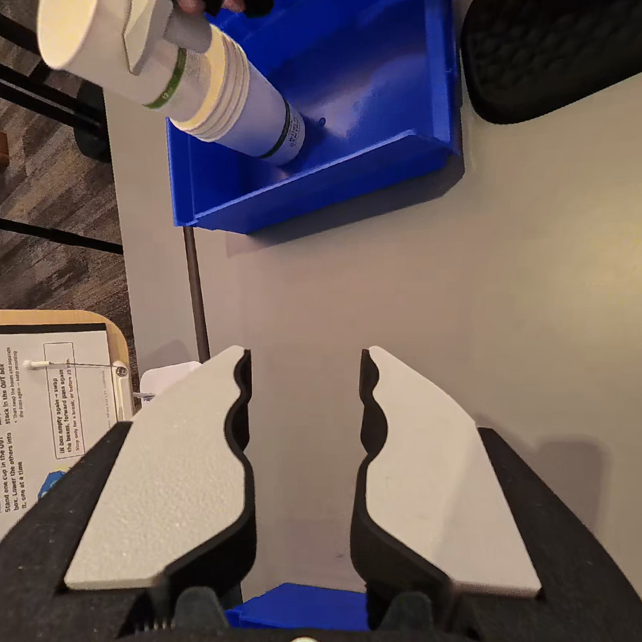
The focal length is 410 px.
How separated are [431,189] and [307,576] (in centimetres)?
45.9

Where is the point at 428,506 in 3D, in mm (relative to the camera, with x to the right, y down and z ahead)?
(19, 34, 71)

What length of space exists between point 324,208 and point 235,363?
0.404 meters

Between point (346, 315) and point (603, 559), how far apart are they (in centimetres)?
40.7

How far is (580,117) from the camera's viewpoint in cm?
36.4

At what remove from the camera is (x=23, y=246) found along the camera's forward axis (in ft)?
8.424

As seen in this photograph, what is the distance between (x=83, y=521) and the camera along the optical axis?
0.065 m

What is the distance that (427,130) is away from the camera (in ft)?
1.408

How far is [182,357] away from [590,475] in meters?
0.523

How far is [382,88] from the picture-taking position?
0.461 m

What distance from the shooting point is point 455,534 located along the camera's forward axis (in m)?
0.066

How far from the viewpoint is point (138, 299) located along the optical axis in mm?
683

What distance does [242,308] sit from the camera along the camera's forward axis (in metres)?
0.555

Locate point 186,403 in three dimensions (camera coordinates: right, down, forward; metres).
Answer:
(-0.033, 0.020, 0.097)

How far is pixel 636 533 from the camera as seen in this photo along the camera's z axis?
0.309m

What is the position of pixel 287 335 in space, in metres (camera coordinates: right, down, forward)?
(-0.043, 0.021, 0.510)
